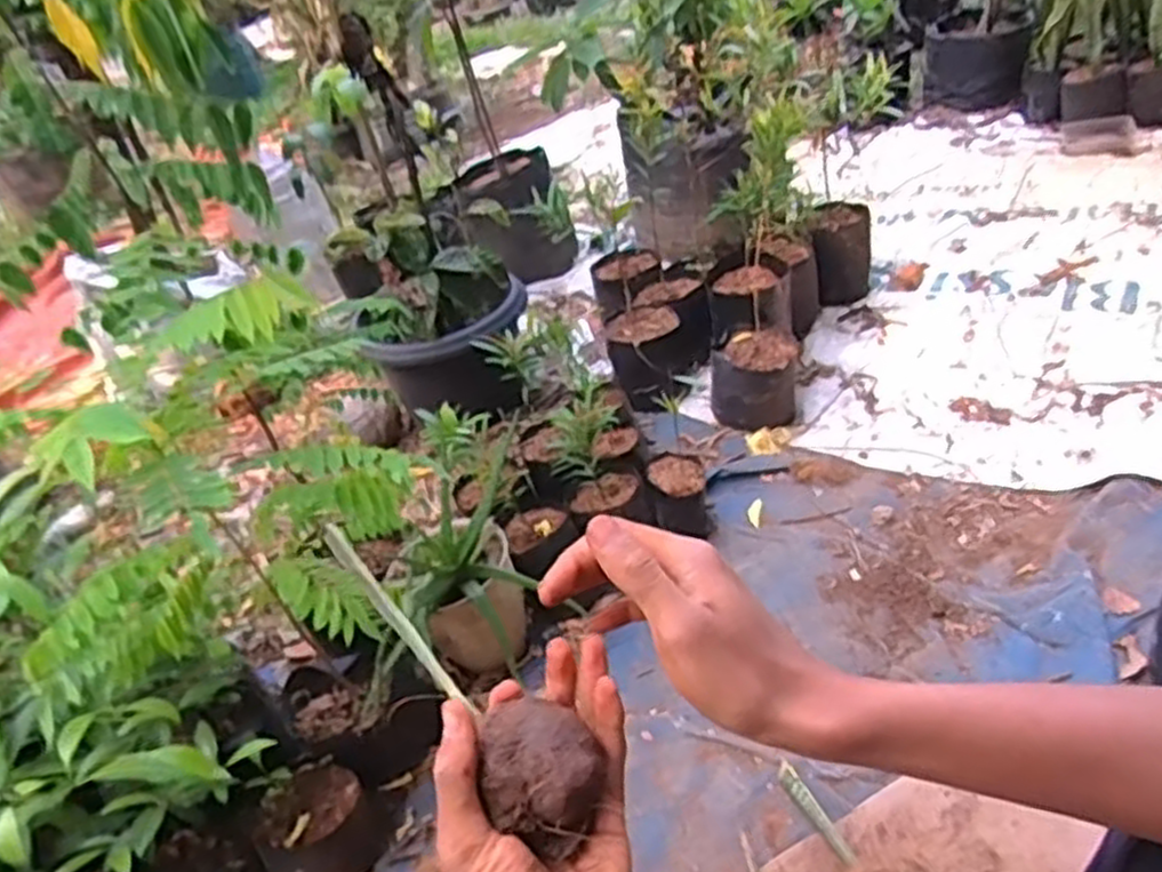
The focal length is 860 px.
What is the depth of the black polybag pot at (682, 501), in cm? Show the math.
Endpoints: (679, 453), (679, 534)
Physical size ≈ 13.0 cm
Size in the image = 534 - 453 = 81 px
Distance = focal length * physical size / size in the image = 860 * 13.0 / 81 = 138.0 cm
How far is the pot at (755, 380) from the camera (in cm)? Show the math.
Endpoints: (753, 330), (753, 431)
Physical size ≈ 19.2 cm
Size in the image = 431 - 330 = 101 px
Distance = focal length * physical size / size in the image = 860 * 19.2 / 101 = 163.5 cm
